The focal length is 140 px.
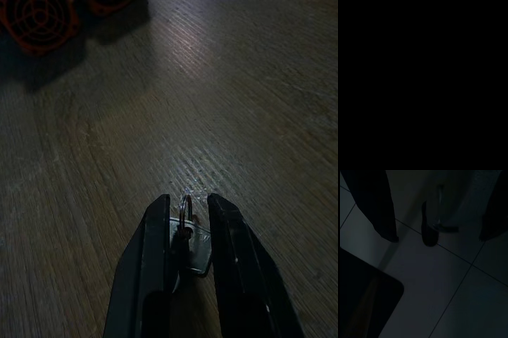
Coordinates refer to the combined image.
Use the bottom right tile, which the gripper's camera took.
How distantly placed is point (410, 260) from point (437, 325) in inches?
12.69

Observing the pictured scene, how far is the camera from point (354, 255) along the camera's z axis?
608mm

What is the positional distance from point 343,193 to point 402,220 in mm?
275

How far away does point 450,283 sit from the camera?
2.054ft

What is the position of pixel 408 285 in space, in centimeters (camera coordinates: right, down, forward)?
(-6.6, 13.7, 62.2)

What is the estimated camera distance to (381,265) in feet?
2.02

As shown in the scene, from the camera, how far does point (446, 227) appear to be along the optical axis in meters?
0.27

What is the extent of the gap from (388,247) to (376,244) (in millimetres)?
53

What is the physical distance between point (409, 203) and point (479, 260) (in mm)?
395

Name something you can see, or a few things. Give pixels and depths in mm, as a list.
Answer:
- dark tiled floor (456,292): 628 mm

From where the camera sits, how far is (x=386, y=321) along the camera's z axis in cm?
62.3

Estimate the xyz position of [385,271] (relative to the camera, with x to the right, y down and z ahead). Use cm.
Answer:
(-16.8, 7.6, 61.6)

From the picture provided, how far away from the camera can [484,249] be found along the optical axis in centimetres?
62.4

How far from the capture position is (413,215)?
0.61 metres

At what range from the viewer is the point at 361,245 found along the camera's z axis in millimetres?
614
